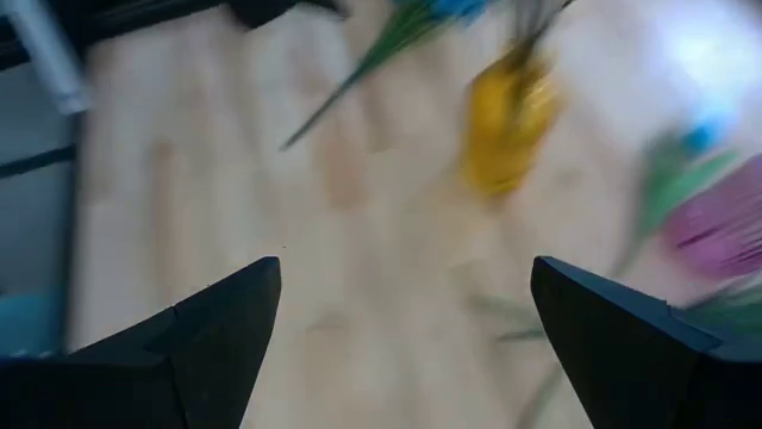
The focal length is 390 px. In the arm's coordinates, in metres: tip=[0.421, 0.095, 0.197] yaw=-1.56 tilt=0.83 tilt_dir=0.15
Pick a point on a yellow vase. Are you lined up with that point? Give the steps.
Yellow vase: at (512, 119)
Going straight down, the gripper lands at: (435, 356)
Error right in the image ≈ 0.061 m
Error up in the image ≈ 0.136 m
Image right, in the arm's axes = (cos(yaw), sin(yaw)) = (cos(-1.56), sin(-1.56)) = (0.011, -1.000)
Image up, in the arm's axes = (-sin(yaw), cos(yaw)) = (1.000, 0.011)
Move = error right * image right + error up * image up = 0.061 * (0.011, -1.000) + 0.136 * (1.000, 0.011) = (0.137, -0.060) m
Target = tip + move = (0.421, 0.095) + (0.137, -0.060) = (0.558, 0.035) m
Distance to move = sqrt(0.137^2 + (-0.060)^2) = 0.150 m
Lined up (within 0.02 m)? 0.150 >= 0.02, so no
